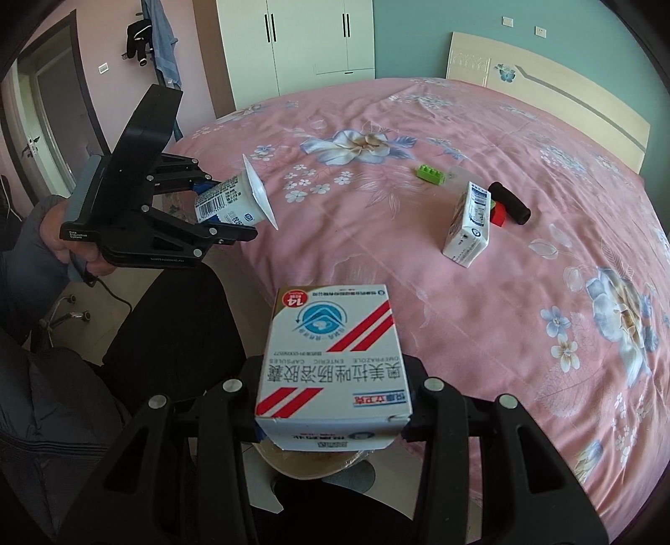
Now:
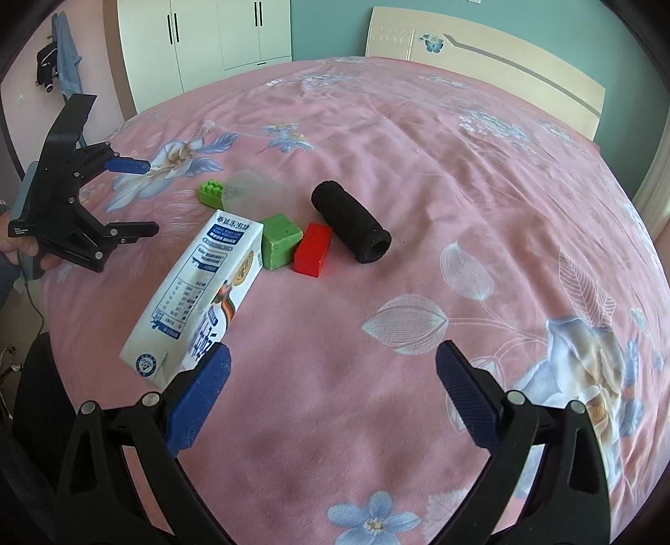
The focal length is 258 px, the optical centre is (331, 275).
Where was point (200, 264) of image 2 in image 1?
[475, 202]
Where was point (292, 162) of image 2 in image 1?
[462, 167]
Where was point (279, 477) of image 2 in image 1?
[518, 298]
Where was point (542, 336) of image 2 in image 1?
[595, 269]
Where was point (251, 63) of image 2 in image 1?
[339, 71]
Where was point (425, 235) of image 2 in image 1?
[540, 218]
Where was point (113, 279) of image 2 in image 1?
[376, 205]
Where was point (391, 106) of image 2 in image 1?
[496, 137]
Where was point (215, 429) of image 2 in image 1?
[484, 279]
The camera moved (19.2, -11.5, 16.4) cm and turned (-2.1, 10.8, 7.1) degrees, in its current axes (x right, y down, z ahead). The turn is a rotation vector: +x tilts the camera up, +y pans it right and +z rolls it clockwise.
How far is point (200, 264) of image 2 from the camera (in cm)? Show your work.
Match in image 1: (475, 202)
Lens distortion: too large to triangulate
Estimated depth ≈ 13.9 cm
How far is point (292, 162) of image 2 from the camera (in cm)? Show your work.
Match in image 1: (462, 167)
Lens distortion: too large to triangulate
Estimated depth ≈ 28.9 cm
